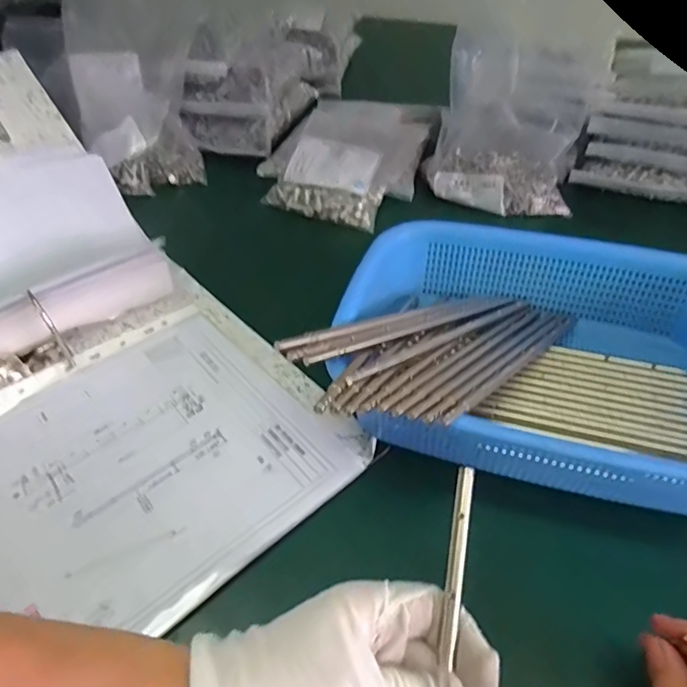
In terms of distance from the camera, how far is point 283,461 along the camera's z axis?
1.192 feet

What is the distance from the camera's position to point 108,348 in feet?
1.43

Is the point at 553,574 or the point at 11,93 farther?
the point at 11,93

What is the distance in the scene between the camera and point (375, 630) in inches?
8.54

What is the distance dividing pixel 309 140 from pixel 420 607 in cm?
51.0

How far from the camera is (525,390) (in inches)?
15.48

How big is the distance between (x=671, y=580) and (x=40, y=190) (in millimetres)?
565

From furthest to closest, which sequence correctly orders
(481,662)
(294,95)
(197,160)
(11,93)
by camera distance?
(294,95) → (197,160) → (11,93) → (481,662)

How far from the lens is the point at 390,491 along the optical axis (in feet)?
1.20

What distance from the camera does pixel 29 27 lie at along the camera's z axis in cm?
64.9

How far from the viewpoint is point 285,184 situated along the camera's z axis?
593mm

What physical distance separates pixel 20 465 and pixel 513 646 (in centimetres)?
34.5

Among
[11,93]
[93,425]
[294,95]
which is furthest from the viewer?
[294,95]

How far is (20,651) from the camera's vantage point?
21.2cm

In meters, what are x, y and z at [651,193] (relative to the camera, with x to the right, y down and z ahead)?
(0.333, -0.162, 0.568)

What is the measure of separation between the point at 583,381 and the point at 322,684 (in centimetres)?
29.9

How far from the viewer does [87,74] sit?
24.23 inches

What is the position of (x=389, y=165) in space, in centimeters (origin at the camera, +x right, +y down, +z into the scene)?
(5.1, -19.7, 57.9)

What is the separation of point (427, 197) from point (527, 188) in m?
0.11

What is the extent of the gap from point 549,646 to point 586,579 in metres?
0.05

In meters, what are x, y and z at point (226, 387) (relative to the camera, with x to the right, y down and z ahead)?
(-0.093, 0.035, 0.415)

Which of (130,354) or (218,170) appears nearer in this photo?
(130,354)
